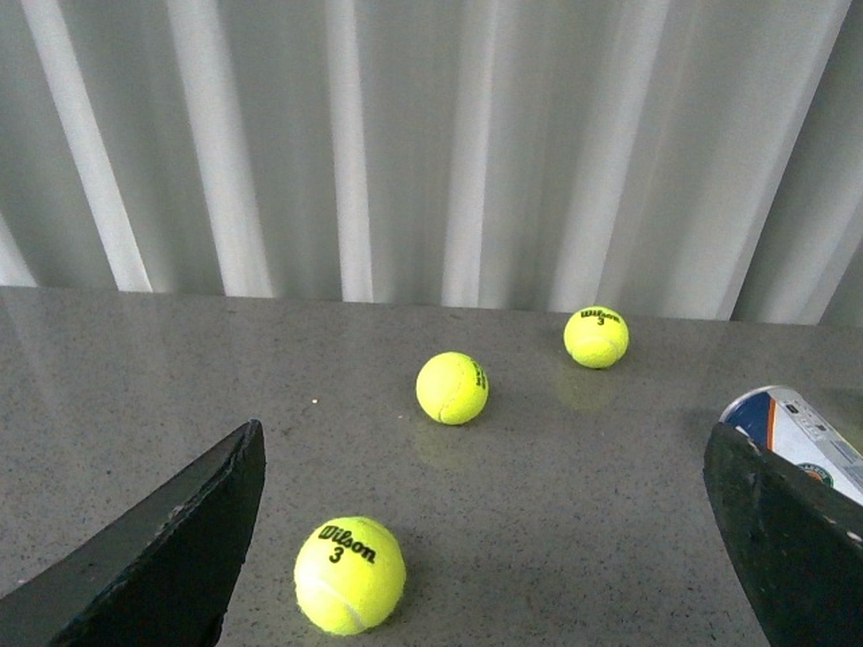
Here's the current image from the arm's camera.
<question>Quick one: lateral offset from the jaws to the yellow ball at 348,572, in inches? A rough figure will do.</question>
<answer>left by 2</answer>
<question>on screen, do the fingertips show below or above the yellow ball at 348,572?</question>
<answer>above</answer>
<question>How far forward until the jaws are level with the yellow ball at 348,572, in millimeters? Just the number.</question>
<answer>122</answer>
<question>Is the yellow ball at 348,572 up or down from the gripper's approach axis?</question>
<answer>down</answer>
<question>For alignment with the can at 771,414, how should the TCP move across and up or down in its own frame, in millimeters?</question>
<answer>right by 256; down by 193</answer>
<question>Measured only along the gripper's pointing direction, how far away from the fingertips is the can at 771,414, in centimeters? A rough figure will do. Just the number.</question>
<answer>25</answer>
